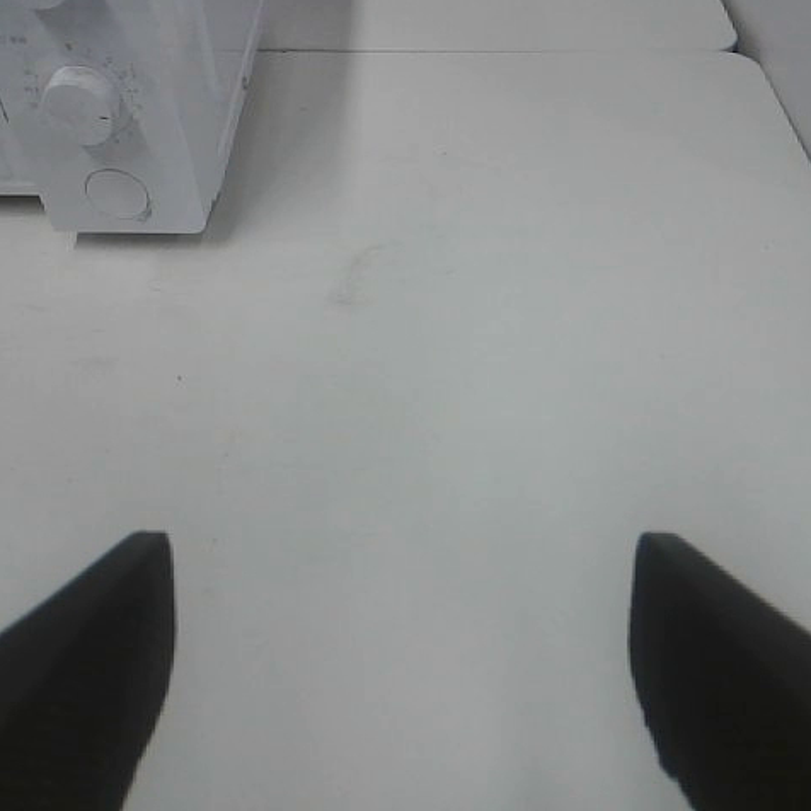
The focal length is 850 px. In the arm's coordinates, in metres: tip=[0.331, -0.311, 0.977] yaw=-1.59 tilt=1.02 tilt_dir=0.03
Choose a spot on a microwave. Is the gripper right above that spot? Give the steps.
Microwave: at (118, 113)
Going straight down, the gripper lands: below the picture
Offset right in the picture ~ -0.157 m
Offset up in the picture ~ 0.333 m
Picture right, in the arm's axes = (cos(yaw), sin(yaw)) = (cos(-1.59), sin(-1.59)) = (-0.019, -1.000)
Picture up, in the arm's axes = (-sin(yaw), cos(yaw)) = (1.000, -0.019)
Move = offset right * picture right + offset up * picture up = -0.157 * (-0.019, -1.000) + 0.333 * (1.000, -0.019) = (0.336, 0.151) m
Goal = tip + move = (0.331, -0.311) + (0.336, 0.151) = (0.667, -0.160) m
Length of the move = sqrt(0.336**2 + 0.151**2) = 0.368 m
Lined up (within 0.02 m)? 0.368 >= 0.02, so no
